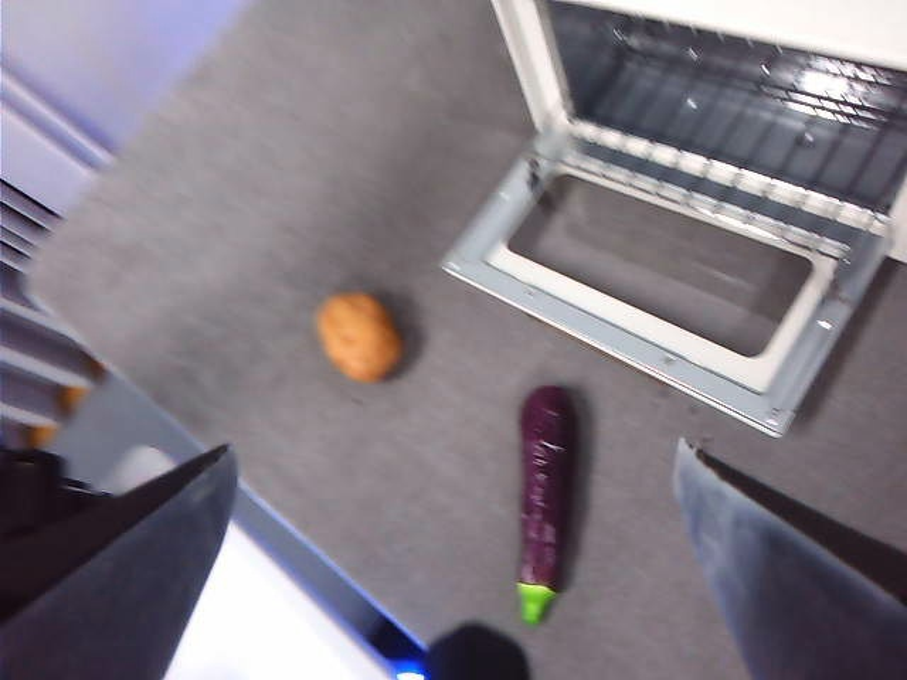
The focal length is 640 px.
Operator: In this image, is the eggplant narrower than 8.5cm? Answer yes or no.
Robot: yes
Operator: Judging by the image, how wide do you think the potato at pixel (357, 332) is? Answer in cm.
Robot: approximately 8.4cm
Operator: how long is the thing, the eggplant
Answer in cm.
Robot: approximately 16.0cm
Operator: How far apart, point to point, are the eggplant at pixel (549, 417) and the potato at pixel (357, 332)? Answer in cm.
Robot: approximately 17.6cm
